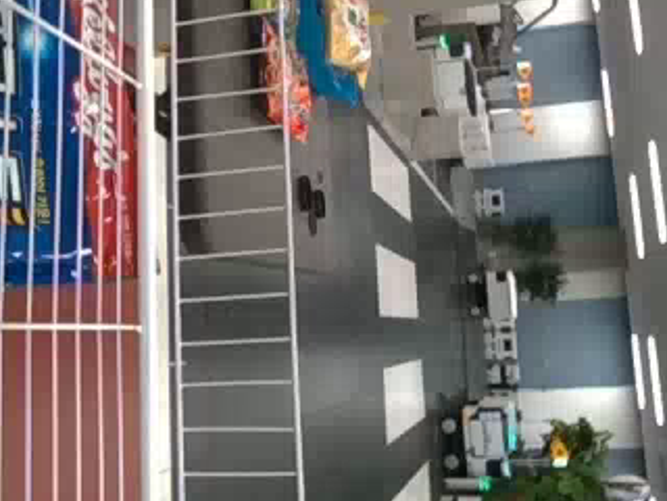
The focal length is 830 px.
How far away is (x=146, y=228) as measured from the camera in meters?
0.524

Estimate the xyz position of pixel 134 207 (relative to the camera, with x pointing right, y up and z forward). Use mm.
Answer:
(-132, 29, 540)

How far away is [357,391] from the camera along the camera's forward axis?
5.155m

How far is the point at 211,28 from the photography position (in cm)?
116.4

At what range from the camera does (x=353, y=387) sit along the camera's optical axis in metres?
5.050

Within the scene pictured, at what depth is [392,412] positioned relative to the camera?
19.933 ft

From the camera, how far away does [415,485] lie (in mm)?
6584

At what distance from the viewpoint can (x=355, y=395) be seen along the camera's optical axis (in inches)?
200.46

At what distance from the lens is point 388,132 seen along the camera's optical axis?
6602 millimetres

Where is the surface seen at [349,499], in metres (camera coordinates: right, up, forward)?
(0.083, -1.415, 4.807)

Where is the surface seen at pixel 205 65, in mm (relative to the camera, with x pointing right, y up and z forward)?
(-181, 261, 1138)

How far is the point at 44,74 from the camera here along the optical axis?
1.551 ft
